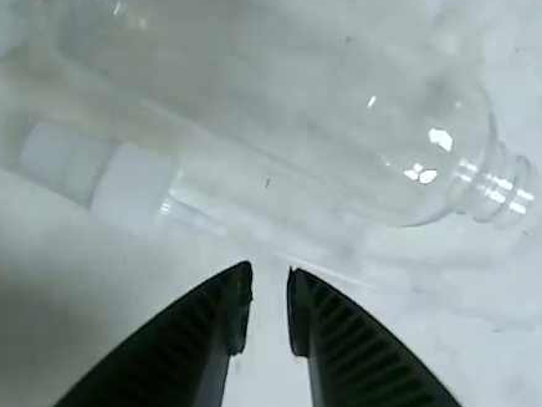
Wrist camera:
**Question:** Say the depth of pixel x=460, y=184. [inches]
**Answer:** 6.7 inches

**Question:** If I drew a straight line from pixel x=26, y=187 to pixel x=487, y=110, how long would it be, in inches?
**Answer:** 5.4 inches

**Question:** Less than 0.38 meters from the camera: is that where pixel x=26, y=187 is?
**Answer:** yes

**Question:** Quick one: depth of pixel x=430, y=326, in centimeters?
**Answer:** 18.3 centimeters

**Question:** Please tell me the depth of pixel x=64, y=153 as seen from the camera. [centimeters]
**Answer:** 16.6 centimeters

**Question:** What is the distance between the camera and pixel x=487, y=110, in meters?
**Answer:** 0.164 meters

